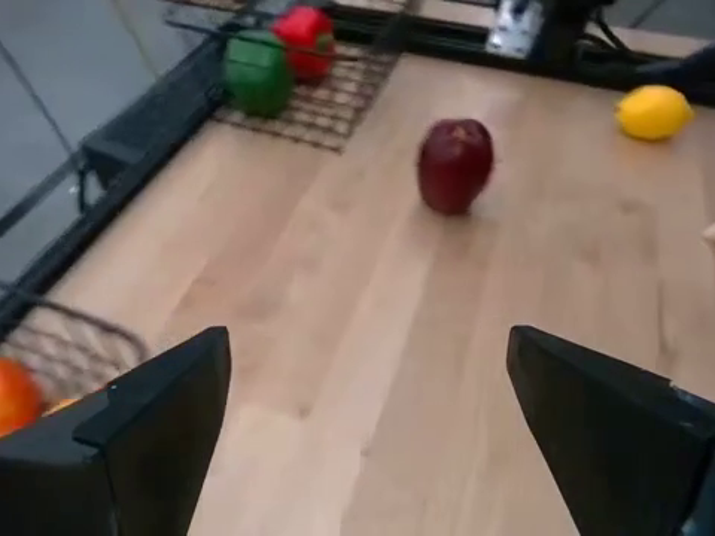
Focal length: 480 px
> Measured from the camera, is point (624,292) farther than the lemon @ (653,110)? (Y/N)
N
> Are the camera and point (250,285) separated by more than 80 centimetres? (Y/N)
N
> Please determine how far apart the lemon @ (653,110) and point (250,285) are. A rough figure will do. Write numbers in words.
forty-six centimetres
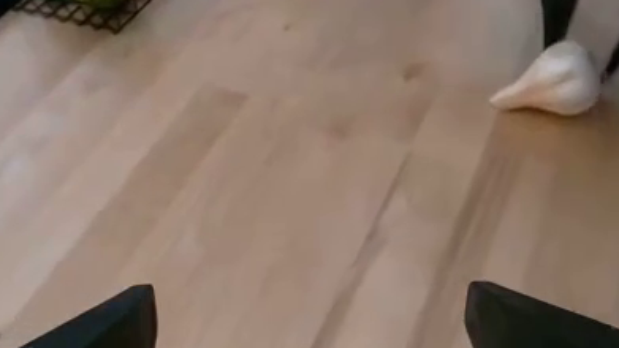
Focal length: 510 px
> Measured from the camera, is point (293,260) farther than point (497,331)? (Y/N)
Y
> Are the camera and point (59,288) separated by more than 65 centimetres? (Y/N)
N
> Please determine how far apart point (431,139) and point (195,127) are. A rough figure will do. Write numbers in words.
eighteen centimetres
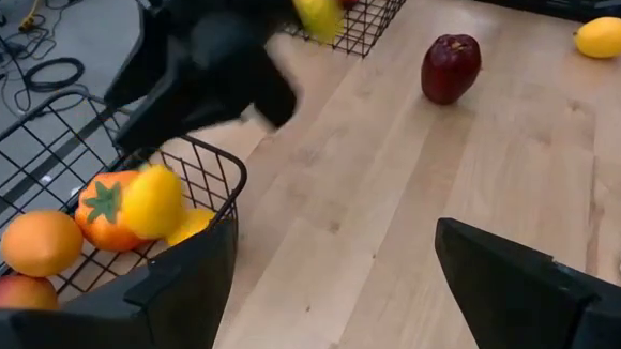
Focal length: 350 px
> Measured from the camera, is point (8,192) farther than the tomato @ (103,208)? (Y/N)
Y
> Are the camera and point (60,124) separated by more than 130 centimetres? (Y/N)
Y
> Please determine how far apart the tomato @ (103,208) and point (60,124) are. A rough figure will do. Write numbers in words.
one hundred seventy centimetres
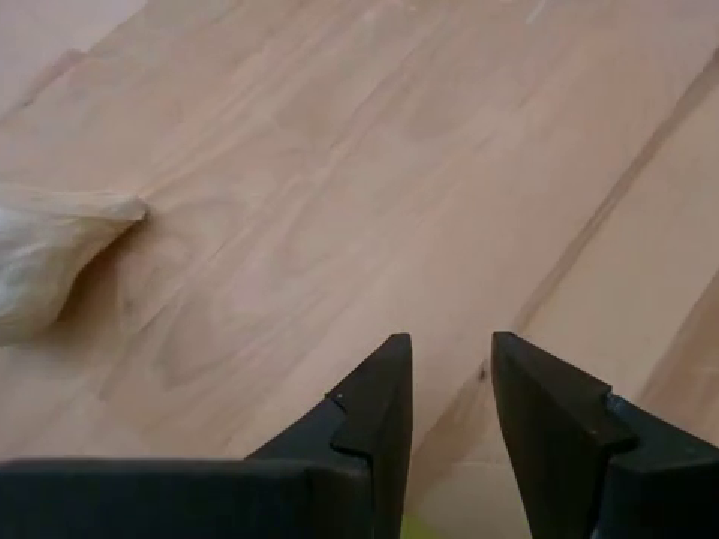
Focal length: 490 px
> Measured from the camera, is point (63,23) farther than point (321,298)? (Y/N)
Y
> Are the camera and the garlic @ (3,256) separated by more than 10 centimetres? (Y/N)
Y
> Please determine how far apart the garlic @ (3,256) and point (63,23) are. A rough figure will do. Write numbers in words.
eleven centimetres
